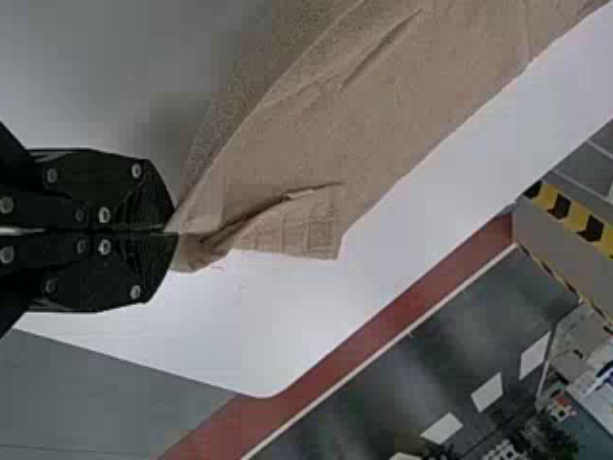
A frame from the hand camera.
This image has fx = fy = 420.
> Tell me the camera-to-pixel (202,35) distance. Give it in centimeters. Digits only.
26.7
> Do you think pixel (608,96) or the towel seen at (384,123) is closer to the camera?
towel seen at (384,123)
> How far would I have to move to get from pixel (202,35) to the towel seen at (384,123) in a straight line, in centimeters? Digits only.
18.8
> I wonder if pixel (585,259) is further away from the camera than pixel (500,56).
yes
